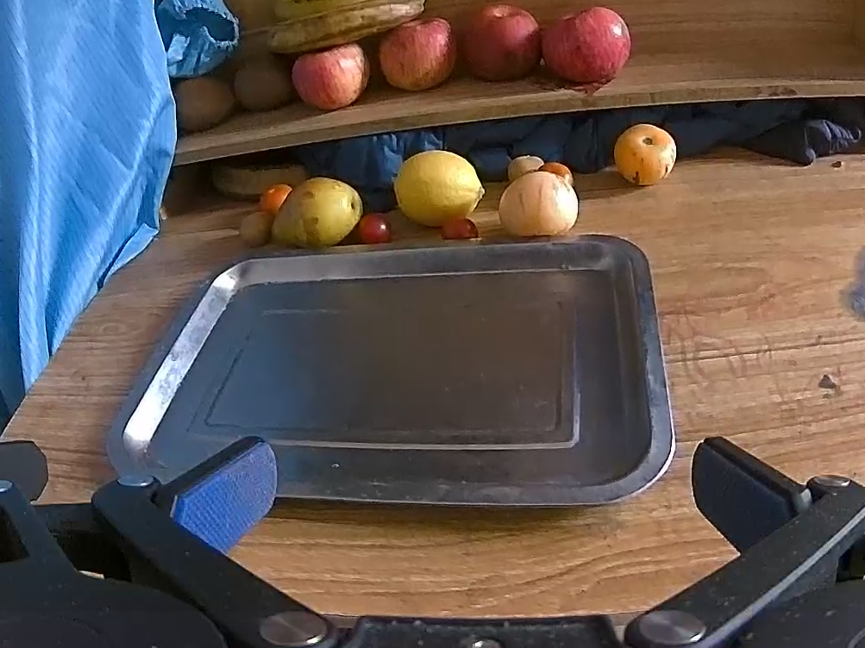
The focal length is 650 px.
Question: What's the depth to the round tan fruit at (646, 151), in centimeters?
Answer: 44.1 centimeters.

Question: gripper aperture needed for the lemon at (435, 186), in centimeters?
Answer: 5.9 centimeters.

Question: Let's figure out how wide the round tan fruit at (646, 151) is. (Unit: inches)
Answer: 1.8 inches.

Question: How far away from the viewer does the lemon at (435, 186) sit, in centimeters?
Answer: 44.0 centimeters.

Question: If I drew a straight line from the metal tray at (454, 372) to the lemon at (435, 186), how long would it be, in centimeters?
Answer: 15.6 centimeters.

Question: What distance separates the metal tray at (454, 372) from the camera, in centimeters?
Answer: 33.6 centimeters.

